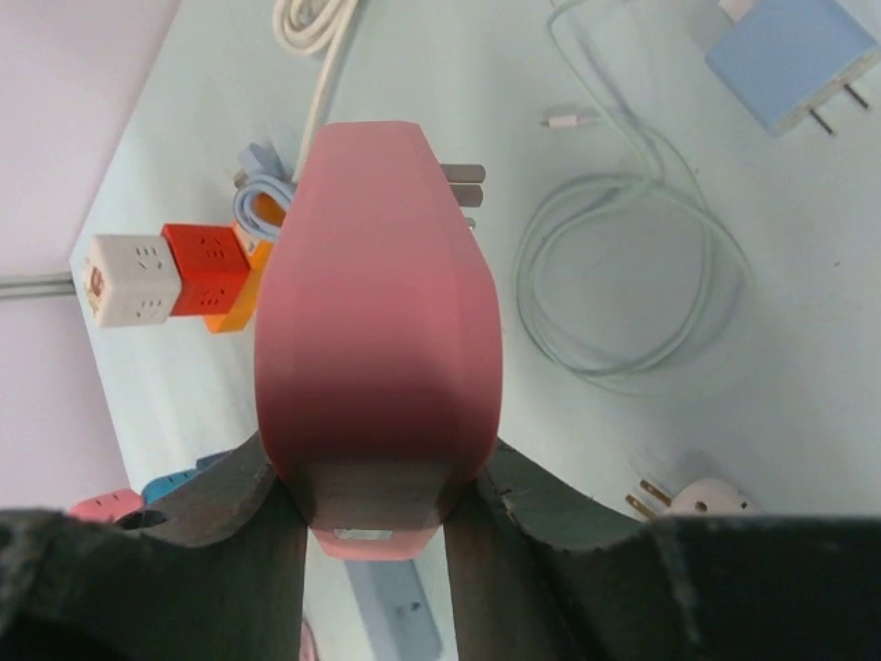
Q: To pick up the white square plug adaptor at [128, 271], how wide is it across? Roughly is fine. Answer in a sentence.
A: I'd estimate 7 cm.
